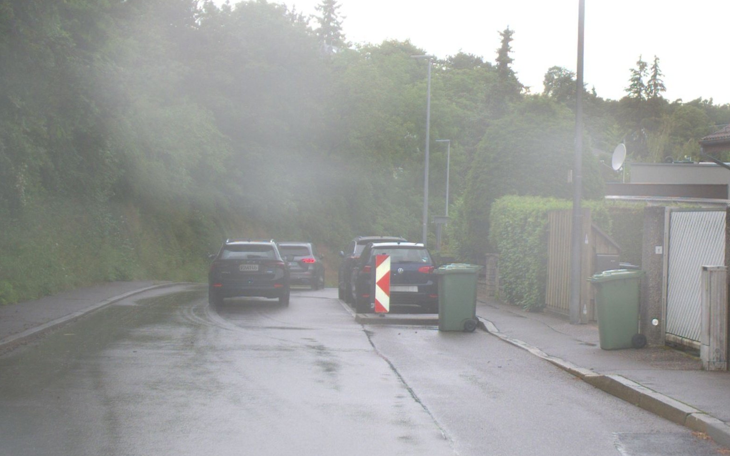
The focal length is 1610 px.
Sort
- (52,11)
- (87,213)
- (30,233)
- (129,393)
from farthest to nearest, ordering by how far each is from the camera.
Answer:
(87,213), (30,233), (52,11), (129,393)

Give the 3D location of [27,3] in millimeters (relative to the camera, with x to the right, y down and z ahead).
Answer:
(-5076, -3354, 24283)

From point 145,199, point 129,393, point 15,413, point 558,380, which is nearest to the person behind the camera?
point 15,413

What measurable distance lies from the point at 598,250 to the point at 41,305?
10.3 m

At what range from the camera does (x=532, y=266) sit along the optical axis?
31333mm

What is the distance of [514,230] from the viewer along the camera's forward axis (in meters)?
34.1

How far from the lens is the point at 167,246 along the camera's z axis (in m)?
61.3

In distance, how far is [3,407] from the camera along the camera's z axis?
14.2 meters

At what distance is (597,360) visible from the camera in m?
19.5

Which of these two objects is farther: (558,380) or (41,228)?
(41,228)

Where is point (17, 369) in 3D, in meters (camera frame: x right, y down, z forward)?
(-3.86, 1.56, 17.91)

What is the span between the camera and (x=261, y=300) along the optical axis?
28.0 meters

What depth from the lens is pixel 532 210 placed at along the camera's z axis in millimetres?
31686

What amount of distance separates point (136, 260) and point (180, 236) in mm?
17107

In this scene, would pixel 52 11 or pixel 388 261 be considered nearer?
pixel 52 11

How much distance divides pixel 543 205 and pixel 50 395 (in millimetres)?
16962

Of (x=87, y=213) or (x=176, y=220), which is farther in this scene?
(x=176, y=220)

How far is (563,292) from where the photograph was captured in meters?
29.4

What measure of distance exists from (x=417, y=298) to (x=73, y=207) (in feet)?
44.9

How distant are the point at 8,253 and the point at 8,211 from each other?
3.58 m

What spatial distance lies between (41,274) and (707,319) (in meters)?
17.0

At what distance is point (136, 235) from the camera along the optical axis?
183 ft

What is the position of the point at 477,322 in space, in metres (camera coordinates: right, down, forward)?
(1.83, 1.53, 26.13)
